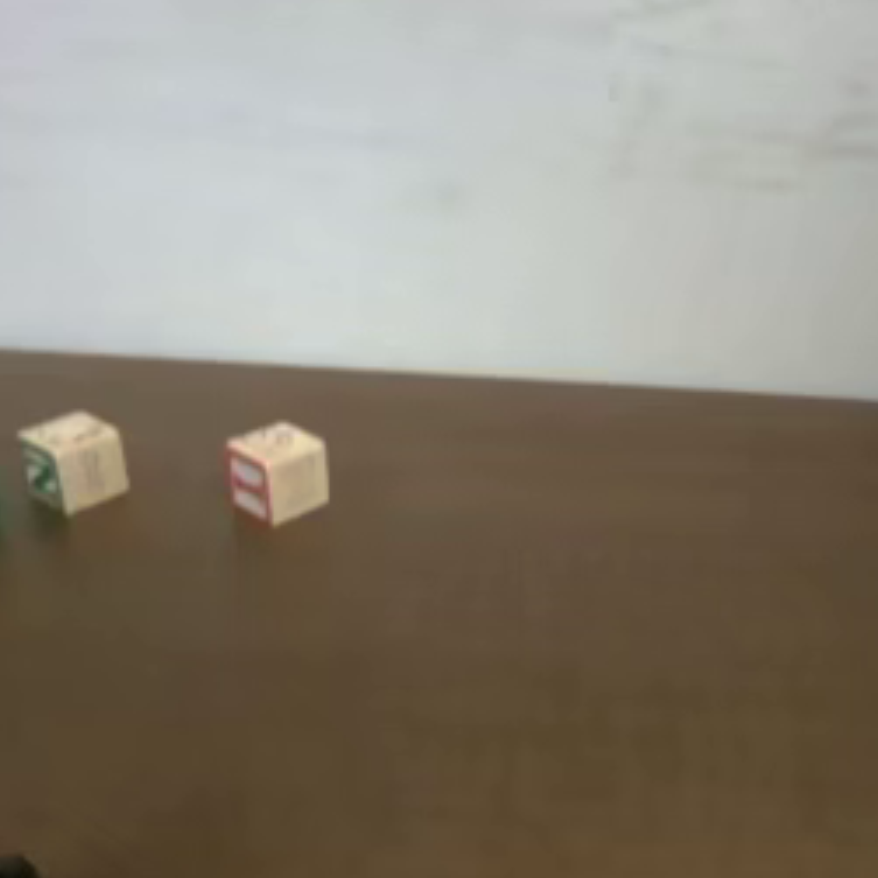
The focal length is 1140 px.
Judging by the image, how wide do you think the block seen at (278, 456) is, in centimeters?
4.0 cm or so.
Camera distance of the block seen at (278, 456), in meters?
The depth is 0.472 m.
